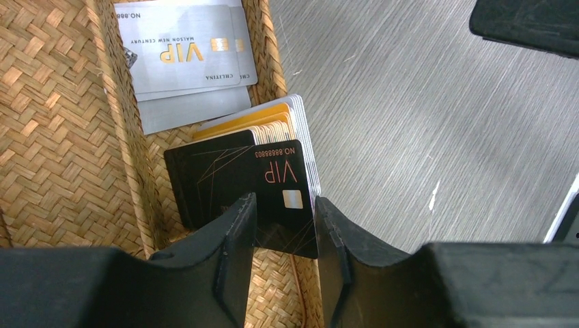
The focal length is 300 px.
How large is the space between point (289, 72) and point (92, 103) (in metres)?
0.134

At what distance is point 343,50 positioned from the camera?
0.778ft

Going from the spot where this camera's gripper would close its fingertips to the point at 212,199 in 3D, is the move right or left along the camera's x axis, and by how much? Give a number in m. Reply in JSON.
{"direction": "left", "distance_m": 0.041}

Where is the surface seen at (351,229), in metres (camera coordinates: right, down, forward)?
(0.020, 0.021, 0.097)

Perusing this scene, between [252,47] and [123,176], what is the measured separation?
0.405ft

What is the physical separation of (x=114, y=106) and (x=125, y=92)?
0.028 meters

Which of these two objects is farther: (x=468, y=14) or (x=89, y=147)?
(x=468, y=14)

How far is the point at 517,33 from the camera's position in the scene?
76 millimetres

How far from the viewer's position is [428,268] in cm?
3.7

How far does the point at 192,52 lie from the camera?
0.645ft

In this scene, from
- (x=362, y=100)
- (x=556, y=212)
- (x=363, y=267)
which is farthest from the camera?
(x=556, y=212)

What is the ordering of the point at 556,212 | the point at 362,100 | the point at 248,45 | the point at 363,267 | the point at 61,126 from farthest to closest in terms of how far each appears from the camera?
the point at 556,212, the point at 362,100, the point at 248,45, the point at 61,126, the point at 363,267

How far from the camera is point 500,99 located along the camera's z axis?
0.958 feet

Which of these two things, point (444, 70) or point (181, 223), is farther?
point (444, 70)

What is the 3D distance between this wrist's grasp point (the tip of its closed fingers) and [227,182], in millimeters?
32

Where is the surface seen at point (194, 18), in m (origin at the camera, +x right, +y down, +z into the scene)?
(-0.063, -0.098, 0.197)

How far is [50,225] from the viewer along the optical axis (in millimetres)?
180

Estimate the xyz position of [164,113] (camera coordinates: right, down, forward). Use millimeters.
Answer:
(-83, -34, 195)

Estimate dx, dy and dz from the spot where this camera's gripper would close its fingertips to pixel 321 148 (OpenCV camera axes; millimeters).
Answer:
(29, -31, 85)

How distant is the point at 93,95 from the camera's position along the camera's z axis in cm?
18.4

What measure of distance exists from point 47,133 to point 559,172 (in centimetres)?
47.0

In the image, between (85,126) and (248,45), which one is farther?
(248,45)

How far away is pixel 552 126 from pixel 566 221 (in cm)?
10.7

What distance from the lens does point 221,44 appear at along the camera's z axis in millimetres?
204

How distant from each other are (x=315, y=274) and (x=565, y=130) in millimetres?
336

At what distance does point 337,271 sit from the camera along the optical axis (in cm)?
8.1

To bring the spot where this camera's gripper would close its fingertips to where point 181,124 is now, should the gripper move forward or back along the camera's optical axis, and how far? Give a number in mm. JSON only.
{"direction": "forward", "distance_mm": 50}
